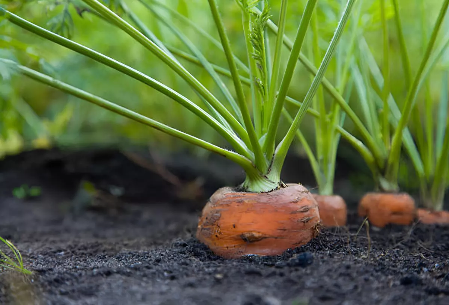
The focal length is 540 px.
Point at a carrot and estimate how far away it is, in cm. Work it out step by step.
Location: (258, 221)
Edge pixels: (197, 228), (318, 214)
Apparent size = sqrt((318 - 197)**2 + (228 - 214)**2) = 122 px
True size ~ 4.6 cm
Depth = focal length * true size / apparent size = 540 * 4.6 / 122 = 20.4 cm
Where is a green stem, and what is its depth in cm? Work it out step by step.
Location: (136, 117)
Edge pixels: (2, 59), (253, 165)
Apparent size = sqrt((253 - 2)**2 + (165 - 59)**2) = 272 px
True size ~ 9.6 cm
Depth = focal length * true size / apparent size = 540 * 9.6 / 272 = 19.1 cm
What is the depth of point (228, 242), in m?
0.201
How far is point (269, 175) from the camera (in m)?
0.213
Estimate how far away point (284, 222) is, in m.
0.199
